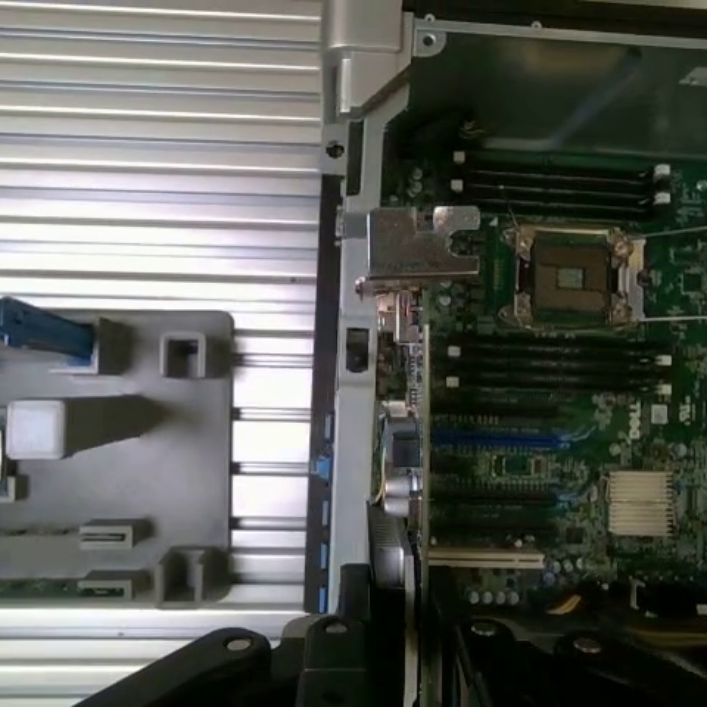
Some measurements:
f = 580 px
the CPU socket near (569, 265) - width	7.6 cm
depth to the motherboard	41.3 cm
